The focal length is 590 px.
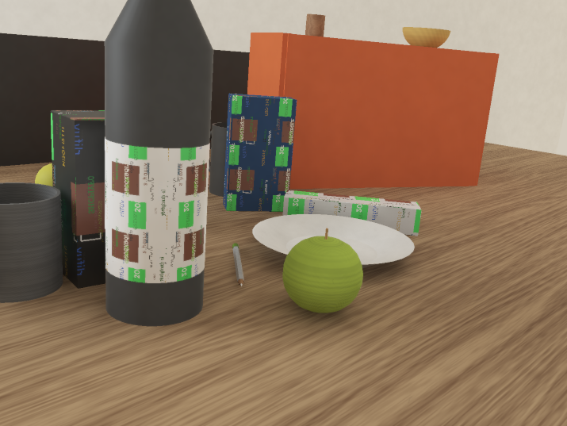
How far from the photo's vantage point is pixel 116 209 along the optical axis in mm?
491

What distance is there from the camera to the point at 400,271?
0.688 metres

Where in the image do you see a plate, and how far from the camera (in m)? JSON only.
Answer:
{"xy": [345, 228], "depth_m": 0.803}

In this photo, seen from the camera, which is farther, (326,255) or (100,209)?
(100,209)

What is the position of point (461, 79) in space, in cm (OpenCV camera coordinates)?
(34.6, -25.8, 113.9)

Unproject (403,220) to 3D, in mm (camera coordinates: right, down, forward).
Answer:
(169, 11, 831)

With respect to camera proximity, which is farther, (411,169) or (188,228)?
(411,169)

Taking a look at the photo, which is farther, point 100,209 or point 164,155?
point 100,209

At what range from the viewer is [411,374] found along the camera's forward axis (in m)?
0.463

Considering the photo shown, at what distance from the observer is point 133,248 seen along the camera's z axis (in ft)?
1.613

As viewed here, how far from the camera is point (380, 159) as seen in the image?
1.118 m

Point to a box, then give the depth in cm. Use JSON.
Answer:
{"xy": [357, 209], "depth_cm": 83.1}

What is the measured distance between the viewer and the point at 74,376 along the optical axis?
1.397 feet

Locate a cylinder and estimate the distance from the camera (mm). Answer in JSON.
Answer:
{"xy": [315, 24], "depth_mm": 1075}

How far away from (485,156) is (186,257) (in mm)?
1326

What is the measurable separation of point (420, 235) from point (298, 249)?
34.7 cm

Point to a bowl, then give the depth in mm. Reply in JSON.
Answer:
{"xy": [425, 36], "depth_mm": 1140}

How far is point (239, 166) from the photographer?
87.2 centimetres

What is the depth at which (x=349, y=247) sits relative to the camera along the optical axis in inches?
21.76

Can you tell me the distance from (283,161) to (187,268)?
1.324 ft

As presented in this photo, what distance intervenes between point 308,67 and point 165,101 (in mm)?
592
